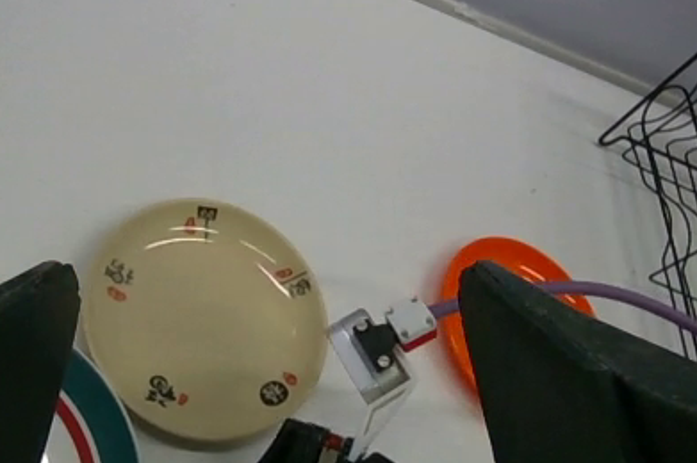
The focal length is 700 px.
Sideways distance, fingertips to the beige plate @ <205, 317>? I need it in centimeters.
Close to 4.7 centimeters left.
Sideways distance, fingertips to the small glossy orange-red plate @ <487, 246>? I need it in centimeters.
Close to 15.5 centimeters right.
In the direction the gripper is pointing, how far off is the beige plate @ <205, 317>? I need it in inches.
Roughly 5.0 inches.
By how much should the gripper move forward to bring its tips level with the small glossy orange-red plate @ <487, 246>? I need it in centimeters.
Still 22.8 centimeters.
